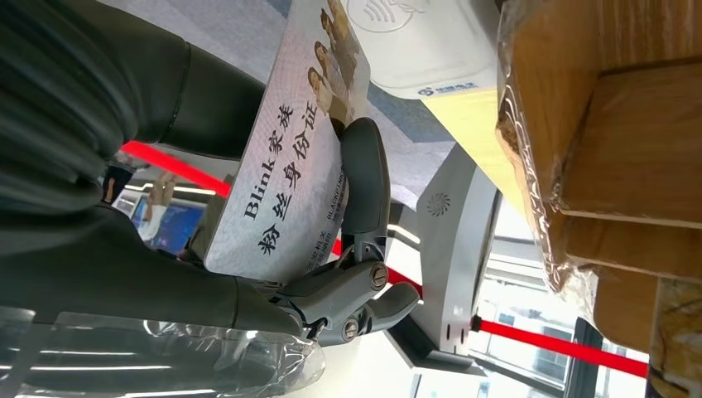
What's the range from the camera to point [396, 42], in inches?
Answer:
7.2 in
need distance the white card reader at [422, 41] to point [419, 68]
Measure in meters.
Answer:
0.022 m
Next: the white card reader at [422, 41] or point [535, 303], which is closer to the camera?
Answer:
the white card reader at [422, 41]
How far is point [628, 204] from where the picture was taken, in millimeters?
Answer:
99 mm
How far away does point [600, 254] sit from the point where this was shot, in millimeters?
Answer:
118 mm
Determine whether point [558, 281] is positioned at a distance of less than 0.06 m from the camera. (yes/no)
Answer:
no
